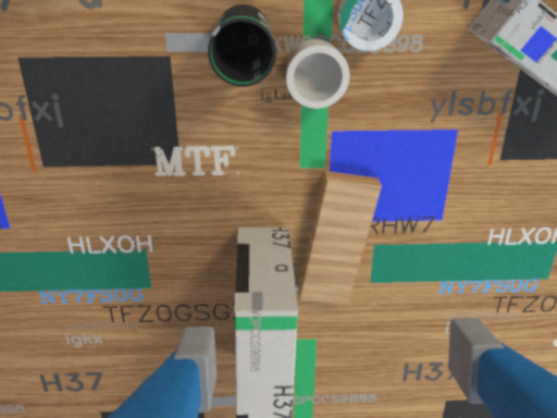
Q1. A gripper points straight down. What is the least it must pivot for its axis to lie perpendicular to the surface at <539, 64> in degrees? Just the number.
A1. 0

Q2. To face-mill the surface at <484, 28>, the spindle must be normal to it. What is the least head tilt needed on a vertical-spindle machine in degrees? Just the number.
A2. 90

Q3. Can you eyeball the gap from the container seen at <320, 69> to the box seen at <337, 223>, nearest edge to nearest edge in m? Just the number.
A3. 0.05

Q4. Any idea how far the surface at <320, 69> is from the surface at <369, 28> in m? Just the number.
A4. 0.03

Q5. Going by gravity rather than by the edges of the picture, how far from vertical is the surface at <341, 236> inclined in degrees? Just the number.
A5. 90

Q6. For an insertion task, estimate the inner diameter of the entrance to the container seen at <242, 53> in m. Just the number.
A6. 0.03

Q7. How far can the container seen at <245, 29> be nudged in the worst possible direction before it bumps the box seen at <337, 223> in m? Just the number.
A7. 0.08

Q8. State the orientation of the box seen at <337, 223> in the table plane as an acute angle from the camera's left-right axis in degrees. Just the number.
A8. 81

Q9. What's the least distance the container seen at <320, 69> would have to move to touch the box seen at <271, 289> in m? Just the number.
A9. 0.09

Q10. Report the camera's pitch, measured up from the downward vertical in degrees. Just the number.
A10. 29

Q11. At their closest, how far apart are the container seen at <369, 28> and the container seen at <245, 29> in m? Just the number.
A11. 0.03

